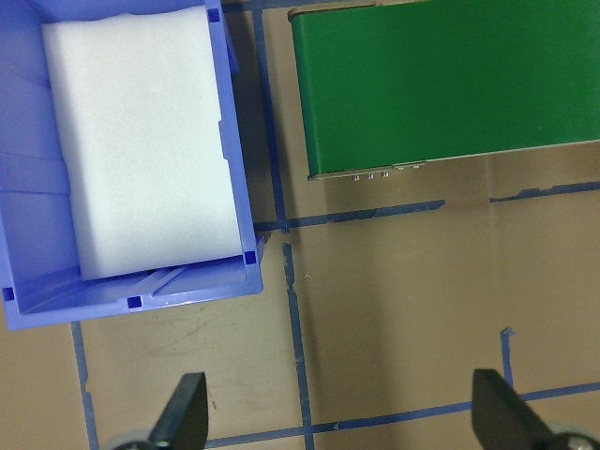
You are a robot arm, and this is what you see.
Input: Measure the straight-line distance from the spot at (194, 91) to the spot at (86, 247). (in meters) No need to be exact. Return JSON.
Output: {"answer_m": 0.19}
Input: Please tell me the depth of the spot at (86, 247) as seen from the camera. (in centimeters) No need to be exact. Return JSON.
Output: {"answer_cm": 44}
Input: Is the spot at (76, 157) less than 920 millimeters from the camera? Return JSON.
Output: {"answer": true}
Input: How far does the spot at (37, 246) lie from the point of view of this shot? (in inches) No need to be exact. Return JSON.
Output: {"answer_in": 15}
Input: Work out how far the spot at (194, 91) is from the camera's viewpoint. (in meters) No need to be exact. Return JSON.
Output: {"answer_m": 0.43}
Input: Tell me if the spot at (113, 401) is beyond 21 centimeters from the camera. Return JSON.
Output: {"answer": true}
